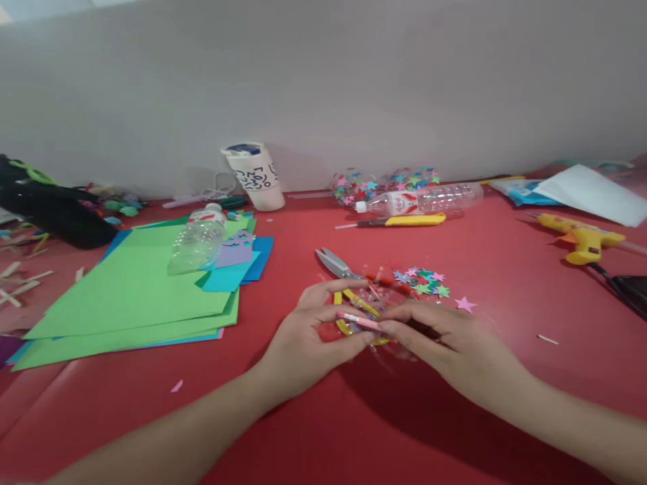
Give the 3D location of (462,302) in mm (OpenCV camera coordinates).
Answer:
(179, 103, 270)

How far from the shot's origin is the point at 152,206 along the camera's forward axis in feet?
1.974

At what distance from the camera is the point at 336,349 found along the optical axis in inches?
6.55

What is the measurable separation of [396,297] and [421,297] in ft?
0.108

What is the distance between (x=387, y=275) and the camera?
1.051ft

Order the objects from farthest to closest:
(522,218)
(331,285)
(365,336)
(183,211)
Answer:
1. (183,211)
2. (522,218)
3. (331,285)
4. (365,336)

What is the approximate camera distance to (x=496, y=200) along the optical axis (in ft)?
1.507

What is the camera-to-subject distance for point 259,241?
16.57 inches

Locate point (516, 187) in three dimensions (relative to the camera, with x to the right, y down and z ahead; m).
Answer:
(0.427, -0.160, 0.468)

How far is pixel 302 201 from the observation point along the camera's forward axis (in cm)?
55.0

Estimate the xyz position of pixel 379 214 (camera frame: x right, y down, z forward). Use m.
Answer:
(0.121, -0.080, 0.462)

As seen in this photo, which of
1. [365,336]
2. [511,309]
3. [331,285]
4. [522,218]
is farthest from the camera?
[522,218]

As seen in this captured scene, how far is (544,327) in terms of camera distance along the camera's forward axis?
0.771 feet

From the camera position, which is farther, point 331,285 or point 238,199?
point 238,199

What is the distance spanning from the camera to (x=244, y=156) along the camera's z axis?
40.3 centimetres

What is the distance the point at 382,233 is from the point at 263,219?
0.271 metres

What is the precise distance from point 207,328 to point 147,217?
462 mm

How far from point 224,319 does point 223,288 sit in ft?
0.221

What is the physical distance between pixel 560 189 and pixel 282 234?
544 mm

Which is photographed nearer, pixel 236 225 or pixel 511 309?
pixel 511 309

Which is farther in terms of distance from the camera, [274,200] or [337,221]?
[274,200]

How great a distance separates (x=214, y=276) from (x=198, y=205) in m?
0.337

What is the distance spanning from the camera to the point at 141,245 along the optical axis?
1.457ft
